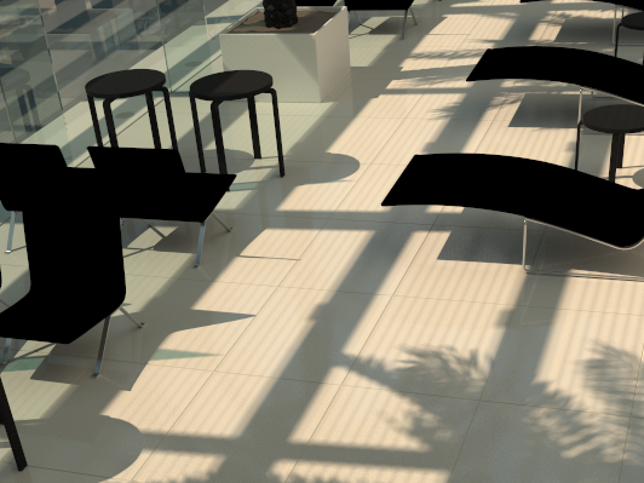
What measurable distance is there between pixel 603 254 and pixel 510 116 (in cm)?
293

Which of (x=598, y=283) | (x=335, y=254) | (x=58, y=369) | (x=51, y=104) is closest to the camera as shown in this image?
(x=58, y=369)

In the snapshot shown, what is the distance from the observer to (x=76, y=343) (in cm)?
692

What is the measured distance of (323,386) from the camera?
20.3 ft

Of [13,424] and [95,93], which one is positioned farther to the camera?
[95,93]

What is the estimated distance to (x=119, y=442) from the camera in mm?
5822

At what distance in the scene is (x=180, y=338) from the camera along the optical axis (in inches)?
270

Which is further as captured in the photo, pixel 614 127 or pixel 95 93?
pixel 95 93

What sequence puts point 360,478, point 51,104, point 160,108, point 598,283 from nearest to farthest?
point 360,478, point 598,283, point 51,104, point 160,108

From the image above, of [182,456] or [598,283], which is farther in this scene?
[598,283]

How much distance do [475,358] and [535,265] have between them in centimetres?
128

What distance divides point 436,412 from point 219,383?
1344mm

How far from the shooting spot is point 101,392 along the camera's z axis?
6.33 meters

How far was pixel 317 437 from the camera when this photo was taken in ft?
18.7

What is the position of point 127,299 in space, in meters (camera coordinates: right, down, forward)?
(-1.35, 0.40, 7.42)

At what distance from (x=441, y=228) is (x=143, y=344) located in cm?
249

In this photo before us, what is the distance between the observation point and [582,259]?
24.3ft

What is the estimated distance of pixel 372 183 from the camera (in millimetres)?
8956

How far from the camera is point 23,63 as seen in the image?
868 cm

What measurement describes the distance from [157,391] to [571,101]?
564 cm

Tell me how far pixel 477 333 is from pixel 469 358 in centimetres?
31

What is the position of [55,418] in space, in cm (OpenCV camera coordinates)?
(-157, 102, 611)

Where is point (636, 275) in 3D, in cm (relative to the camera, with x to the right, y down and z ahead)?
(207, 23, 713)
